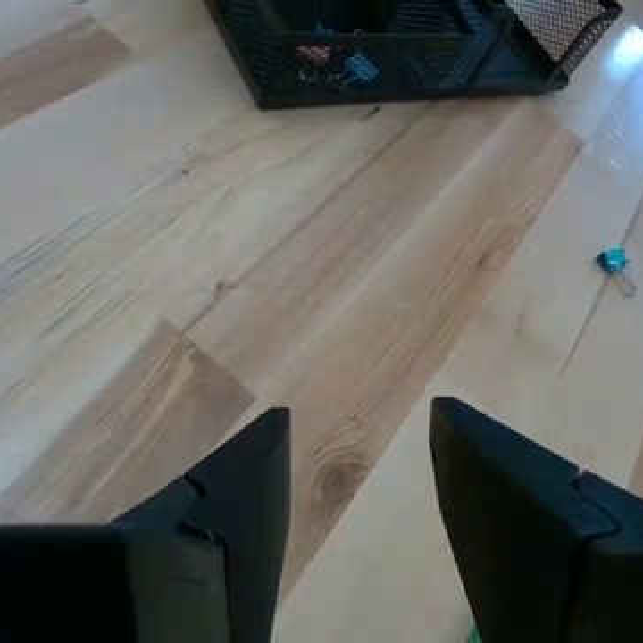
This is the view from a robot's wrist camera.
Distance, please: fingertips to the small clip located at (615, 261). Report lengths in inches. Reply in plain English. I'd put it at 8.9 inches.
